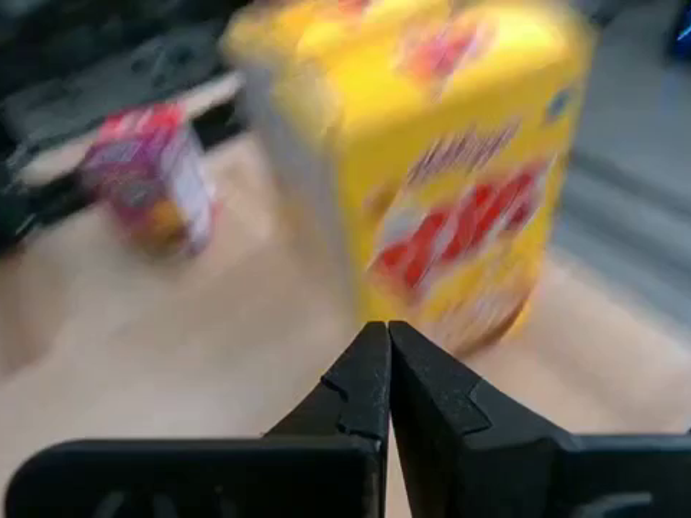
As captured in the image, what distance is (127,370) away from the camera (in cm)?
21.1

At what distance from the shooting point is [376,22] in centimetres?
13.9

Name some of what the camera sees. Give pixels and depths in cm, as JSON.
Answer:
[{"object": "pink box", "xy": [153, 177], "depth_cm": 41.2}]

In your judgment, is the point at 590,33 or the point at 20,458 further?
the point at 590,33

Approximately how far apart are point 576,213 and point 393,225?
1.706 meters

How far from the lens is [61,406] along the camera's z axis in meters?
0.203

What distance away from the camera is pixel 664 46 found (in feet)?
7.600

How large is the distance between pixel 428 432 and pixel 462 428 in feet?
0.040

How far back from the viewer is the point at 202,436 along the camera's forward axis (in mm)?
185

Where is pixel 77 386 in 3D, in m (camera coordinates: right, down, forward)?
(-0.121, 0.057, 0.209)

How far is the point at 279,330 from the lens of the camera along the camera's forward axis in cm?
21.6

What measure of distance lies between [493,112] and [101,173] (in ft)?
1.246

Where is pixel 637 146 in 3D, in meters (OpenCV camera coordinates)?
(1.158, -0.449, 1.845)

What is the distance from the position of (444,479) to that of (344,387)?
19mm

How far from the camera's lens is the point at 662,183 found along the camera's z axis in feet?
5.490

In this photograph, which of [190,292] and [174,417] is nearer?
[174,417]

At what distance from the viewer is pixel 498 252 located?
161 millimetres

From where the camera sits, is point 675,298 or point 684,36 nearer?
point 675,298
